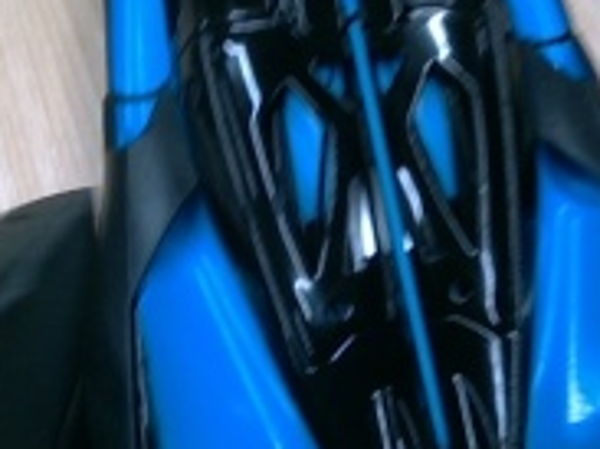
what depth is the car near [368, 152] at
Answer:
0.074 metres
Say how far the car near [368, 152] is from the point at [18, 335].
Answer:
0.038 metres
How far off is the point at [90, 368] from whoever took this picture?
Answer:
0.076 metres
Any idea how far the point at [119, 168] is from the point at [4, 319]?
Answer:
0.021 metres
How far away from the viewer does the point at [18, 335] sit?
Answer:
0.068 metres
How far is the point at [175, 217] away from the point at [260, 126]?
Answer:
0.013 metres
